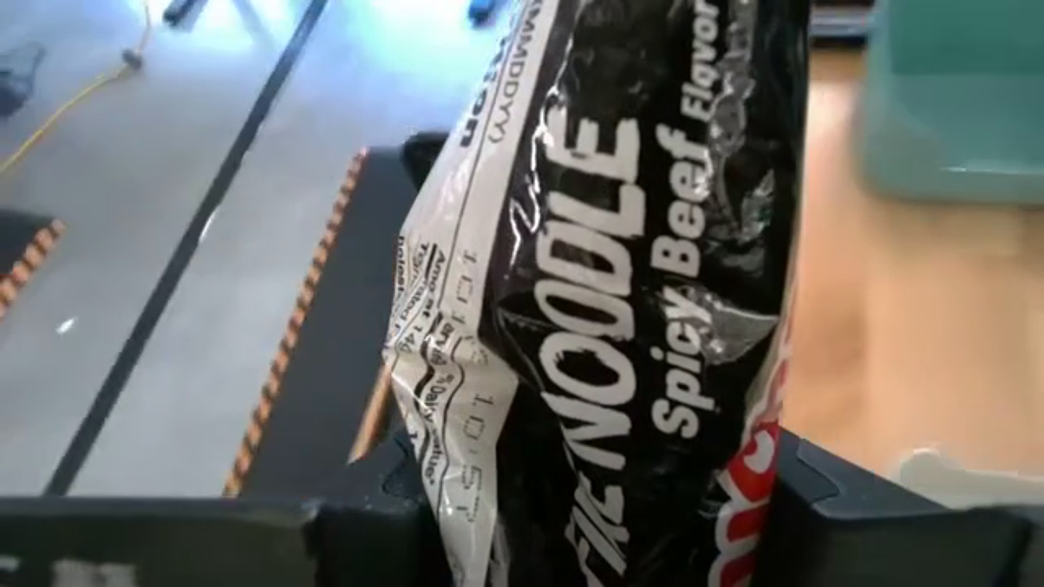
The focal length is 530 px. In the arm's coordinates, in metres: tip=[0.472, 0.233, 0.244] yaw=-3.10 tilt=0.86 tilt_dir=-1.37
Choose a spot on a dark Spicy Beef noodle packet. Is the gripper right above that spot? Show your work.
Dark Spicy Beef noodle packet: pixel (654, 294)
Where the gripper would land: (575, 391)
Error right in the image ≈ 0.014 m
Error up in the image ≈ -0.009 m (measured parallel to the ground, though from here the point appears above the landing spot)
Image right, in the arm's axes = (cos(yaw), sin(yaw)) = (cos(-3.10), sin(-3.10)) = (-0.999, -0.042)
Image up, in the arm's axes = (-sin(yaw), cos(yaw)) = (0.042, -0.999)
Move = error right × image right + error up × image up = 0.014 × (-0.999, -0.042) + (-0.009) × (0.042, -0.999) = (-0.014, 0.008) m
Target = tip + move = (0.472, 0.233) + (-0.014, 0.008) = (0.458, 0.241) m
Length of the move = √((-0.014)² + 0.008²) = 0.016 m
Lined up (within 0.02 m)? 0.016 < 0.02, so yes
